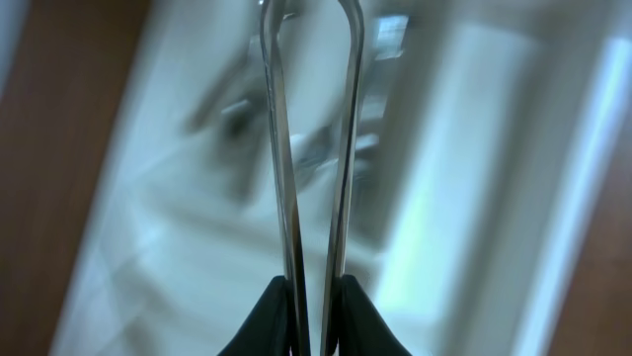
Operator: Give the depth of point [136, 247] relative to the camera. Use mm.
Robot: ~297 mm
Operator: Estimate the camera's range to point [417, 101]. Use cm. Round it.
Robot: ~27 cm
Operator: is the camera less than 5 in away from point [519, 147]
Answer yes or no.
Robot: no
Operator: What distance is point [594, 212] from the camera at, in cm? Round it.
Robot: ~25 cm
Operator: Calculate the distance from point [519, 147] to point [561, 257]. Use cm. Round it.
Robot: ~9 cm
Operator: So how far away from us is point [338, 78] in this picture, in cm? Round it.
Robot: ~28 cm
